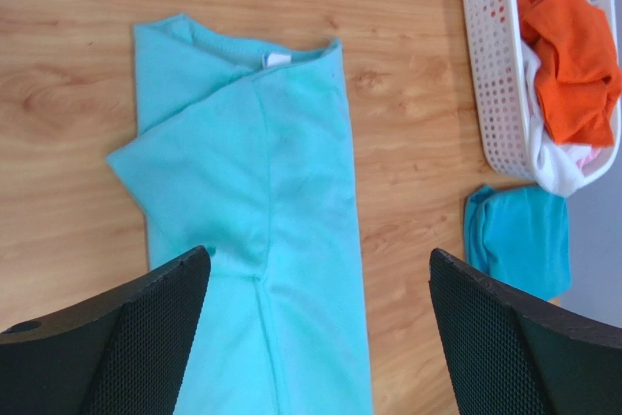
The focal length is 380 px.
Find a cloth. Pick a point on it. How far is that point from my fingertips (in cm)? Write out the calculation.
Where the fingertips would meet: pixel (318, 255), depth ≈ 14.9 cm
Cloth: pixel (234, 166), depth ≈ 35.5 cm
Forward = object depth - fingertip depth = 35.5 - 14.9 = 20.6 cm
Right of the fingertips ≈ -7.8 cm
Down from the fingertips ≈ -5.6 cm
Total distance = √(forward² + right² + down²) = √(20.6² + (-7.8)² + (-5.6)²) = 22.7 cm
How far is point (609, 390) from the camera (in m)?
0.06
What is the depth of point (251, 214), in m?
0.37
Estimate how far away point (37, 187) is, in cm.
28.1
